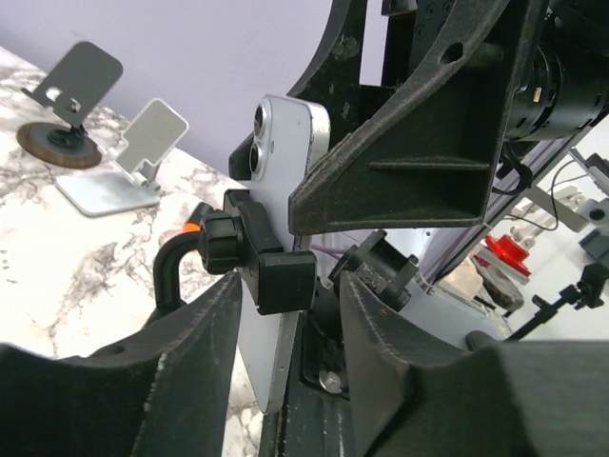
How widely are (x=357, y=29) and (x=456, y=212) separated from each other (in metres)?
0.116

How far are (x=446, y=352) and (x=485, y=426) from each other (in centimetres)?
3.3

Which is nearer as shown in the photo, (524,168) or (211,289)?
(211,289)

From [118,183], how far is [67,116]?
3.70 inches

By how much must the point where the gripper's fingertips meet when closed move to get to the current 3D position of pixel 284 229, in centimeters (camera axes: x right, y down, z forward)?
(-0.2, -2.0, 0.1)

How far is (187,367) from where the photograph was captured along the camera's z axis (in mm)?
81

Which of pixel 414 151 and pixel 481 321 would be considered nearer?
pixel 414 151

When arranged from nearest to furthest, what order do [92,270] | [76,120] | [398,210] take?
[398,210], [92,270], [76,120]

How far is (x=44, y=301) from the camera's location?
0.315 m

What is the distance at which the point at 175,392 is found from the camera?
0.242ft

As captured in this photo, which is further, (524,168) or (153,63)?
(153,63)

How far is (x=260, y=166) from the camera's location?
173 mm

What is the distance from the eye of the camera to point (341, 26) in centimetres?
19.4

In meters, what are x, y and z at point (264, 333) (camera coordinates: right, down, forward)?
(-0.020, 0.046, 0.171)

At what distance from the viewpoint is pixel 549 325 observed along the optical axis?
2.409m

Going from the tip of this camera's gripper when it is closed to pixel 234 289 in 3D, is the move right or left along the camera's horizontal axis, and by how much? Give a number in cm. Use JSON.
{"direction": "left", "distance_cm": 1.9}

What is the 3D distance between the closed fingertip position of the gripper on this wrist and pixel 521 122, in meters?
0.147

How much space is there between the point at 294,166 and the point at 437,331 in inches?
24.28

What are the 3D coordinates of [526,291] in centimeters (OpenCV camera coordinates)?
(155.7, 41.6, 262.8)

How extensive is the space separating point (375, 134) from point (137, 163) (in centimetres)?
39.3

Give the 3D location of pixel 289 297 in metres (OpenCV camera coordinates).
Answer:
(-0.007, 0.025, 0.143)

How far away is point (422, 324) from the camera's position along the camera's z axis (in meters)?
0.659

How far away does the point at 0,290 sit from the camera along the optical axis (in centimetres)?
30.1

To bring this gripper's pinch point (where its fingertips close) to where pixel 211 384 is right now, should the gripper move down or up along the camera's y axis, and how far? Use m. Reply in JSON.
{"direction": "down", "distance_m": 0.022}

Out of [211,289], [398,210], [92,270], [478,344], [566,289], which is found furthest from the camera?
[478,344]

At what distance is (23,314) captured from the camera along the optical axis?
297mm

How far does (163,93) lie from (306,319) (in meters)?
0.465
